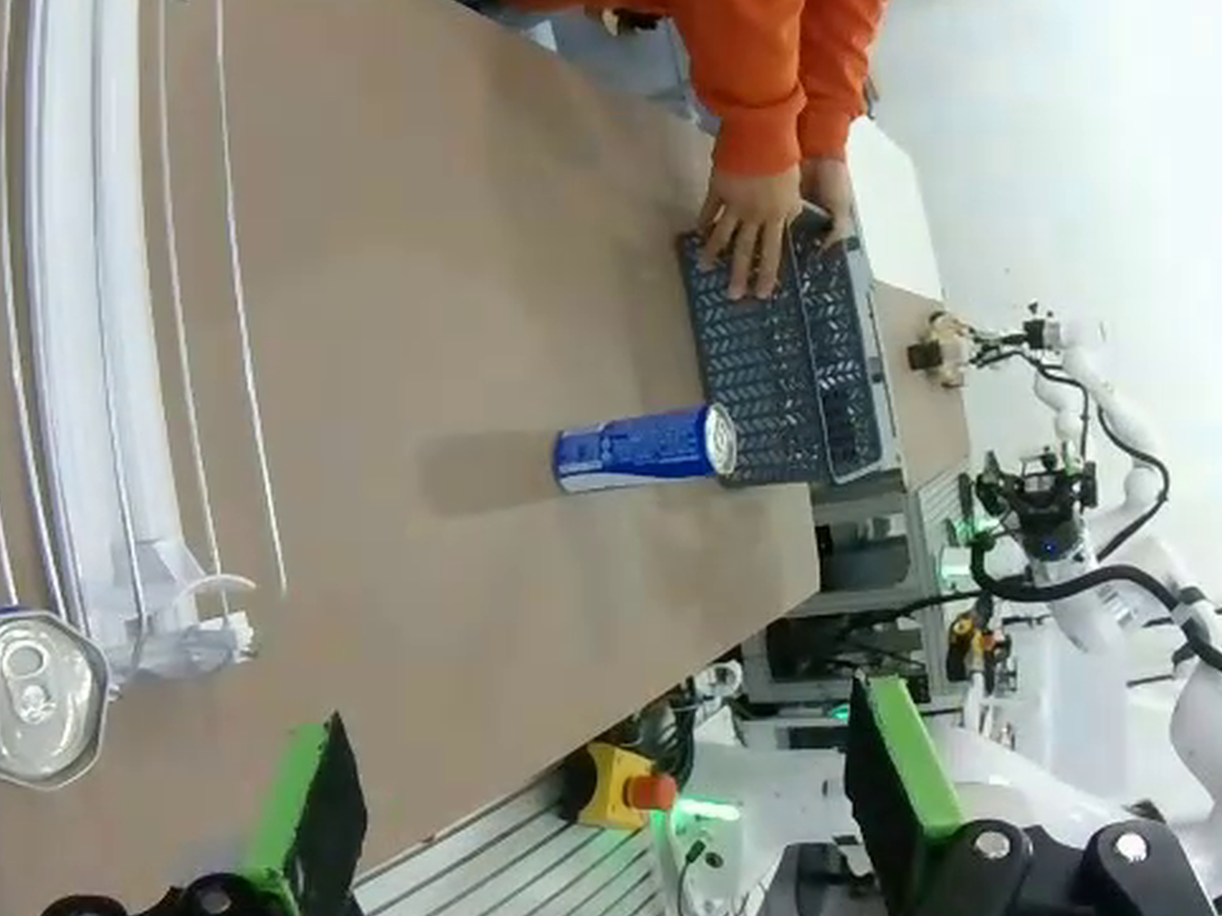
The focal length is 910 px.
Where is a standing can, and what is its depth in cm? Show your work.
Position in the image: (641, 446)
Edges: (551, 457), (738, 440)
Size in pixels = √((738 - 551)² + (457 - 440)²) = 188 px
True size ≈ 14.5 cm
Distance = focal length × true size / size in pixels = 910 × 14.5 / 188 = 70.2 cm
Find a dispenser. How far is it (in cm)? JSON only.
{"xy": [11, 269], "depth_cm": 35.3}
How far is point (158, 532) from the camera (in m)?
0.402
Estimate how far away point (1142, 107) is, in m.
3.428
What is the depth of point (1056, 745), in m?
2.583
